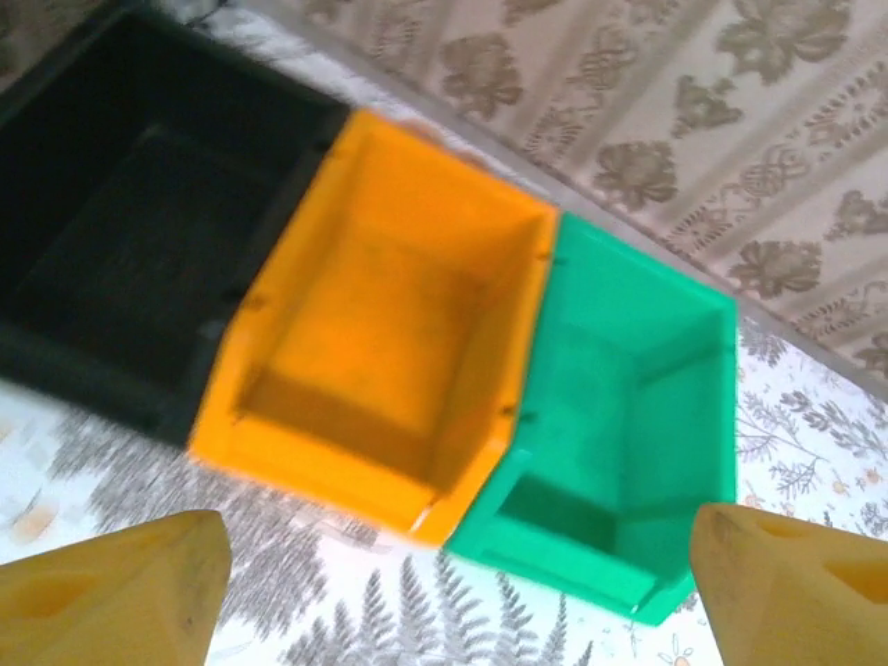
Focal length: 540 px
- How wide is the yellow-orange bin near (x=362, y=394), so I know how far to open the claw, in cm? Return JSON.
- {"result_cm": 12.1}
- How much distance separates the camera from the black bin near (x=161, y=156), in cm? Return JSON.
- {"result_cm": 30.9}
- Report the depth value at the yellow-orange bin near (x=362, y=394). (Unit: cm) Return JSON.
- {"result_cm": 29.5}
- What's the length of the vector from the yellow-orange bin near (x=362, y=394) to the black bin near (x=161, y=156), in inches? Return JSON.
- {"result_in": 7.1}
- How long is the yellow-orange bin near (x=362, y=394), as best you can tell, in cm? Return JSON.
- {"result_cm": 18.2}
